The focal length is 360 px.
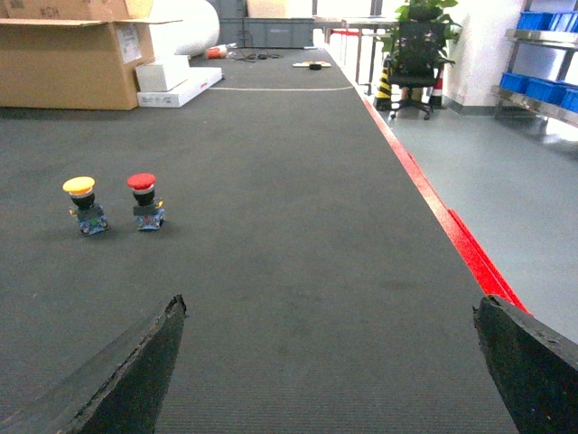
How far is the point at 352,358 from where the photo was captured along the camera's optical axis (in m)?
0.343

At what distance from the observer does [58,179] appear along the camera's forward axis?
686 millimetres

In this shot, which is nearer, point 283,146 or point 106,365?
point 106,365

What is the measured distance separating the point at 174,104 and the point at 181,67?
215 millimetres

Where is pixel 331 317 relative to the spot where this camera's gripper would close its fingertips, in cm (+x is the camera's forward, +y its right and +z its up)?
(28.5, 3.0, -7.5)

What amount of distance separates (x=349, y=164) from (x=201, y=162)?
0.316 m

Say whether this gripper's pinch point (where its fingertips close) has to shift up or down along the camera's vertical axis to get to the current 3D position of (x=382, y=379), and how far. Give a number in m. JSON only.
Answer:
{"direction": "down", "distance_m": 0.115}

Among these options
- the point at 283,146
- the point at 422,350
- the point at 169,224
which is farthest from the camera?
the point at 283,146

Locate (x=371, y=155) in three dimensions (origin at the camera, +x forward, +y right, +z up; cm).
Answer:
(82.5, 17.4, 16.1)

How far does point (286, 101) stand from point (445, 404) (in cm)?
110.9

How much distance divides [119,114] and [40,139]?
256mm

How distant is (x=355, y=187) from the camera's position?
2.216 ft

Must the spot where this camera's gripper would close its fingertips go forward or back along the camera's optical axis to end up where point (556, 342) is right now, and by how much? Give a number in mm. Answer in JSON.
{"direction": "back", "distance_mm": 20}

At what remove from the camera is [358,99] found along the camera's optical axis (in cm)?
128.2

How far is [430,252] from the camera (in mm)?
493

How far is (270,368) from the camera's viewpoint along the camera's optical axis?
333 millimetres

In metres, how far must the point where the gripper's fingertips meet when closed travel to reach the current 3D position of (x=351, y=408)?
0.243

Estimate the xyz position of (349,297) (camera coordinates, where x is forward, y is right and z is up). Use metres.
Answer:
(0.412, 0.061, -0.082)

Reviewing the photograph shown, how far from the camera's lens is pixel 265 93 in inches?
53.48

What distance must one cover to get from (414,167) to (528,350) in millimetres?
724

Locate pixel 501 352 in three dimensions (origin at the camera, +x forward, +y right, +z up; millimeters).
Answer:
(91, 52, -32)

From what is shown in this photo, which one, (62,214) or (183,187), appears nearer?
(62,214)

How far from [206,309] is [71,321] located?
0.139 m

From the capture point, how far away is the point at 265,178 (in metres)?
0.707

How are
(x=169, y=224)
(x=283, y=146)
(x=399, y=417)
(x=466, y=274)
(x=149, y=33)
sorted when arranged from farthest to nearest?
1. (x=149, y=33)
2. (x=283, y=146)
3. (x=169, y=224)
4. (x=466, y=274)
5. (x=399, y=417)

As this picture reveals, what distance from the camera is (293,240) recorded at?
0.513m

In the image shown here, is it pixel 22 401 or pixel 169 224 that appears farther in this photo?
pixel 169 224
